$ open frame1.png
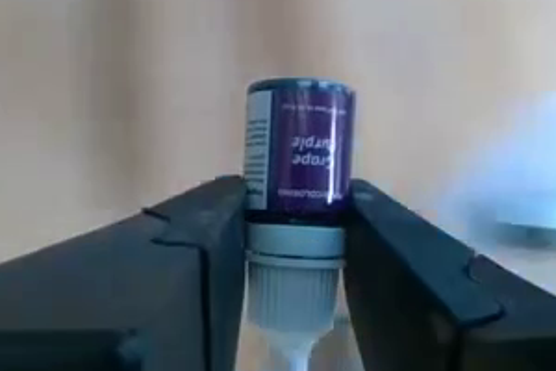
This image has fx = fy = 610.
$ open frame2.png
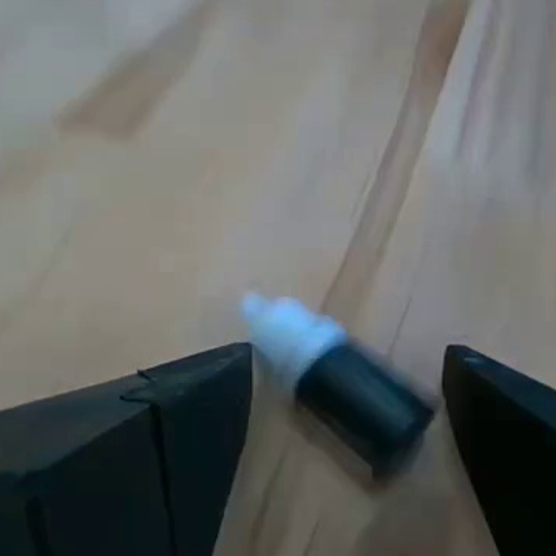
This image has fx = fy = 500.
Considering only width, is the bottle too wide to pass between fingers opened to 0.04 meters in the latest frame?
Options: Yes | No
No
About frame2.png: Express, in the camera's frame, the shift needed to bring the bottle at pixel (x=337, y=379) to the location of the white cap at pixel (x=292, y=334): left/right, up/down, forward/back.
0.009 meters to the left, 0.008 meters up and 0.010 meters forward
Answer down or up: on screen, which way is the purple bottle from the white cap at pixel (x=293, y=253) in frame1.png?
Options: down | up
up
